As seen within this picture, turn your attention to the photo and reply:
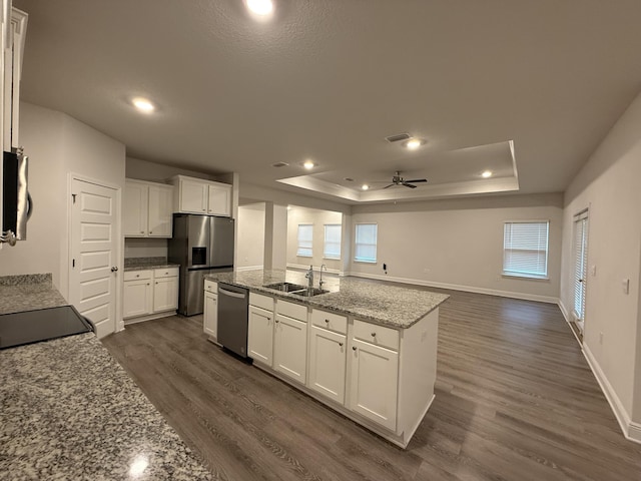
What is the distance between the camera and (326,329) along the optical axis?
92.7 inches

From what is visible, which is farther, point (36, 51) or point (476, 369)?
point (476, 369)

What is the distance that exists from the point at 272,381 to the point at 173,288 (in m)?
2.84

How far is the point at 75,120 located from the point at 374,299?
3.67m

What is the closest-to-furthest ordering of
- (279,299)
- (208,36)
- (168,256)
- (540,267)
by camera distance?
(208,36)
(279,299)
(168,256)
(540,267)

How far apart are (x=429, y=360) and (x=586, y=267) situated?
3.01 metres

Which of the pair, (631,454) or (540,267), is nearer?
(631,454)

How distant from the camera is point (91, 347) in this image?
127cm

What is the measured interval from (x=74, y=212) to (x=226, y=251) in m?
2.35

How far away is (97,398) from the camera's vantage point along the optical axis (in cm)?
88

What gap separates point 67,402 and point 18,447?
8.0 inches

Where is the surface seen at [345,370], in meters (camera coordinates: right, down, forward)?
(0.19, 1.02, 2.24)

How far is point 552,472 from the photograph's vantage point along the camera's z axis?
1827 millimetres

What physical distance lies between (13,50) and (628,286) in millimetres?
4141

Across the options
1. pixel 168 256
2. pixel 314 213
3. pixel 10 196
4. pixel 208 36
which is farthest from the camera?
pixel 314 213

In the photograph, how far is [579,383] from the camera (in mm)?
2934

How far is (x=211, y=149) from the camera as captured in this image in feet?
13.3

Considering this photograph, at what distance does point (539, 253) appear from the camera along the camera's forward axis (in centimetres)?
671

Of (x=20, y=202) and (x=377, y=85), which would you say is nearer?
(x=20, y=202)

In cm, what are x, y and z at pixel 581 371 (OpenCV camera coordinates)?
(292, 146, 319)

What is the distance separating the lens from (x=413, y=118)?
9.24 ft

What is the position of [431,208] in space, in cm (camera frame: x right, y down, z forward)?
(321, -92, 827)

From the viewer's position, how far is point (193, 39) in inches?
70.0
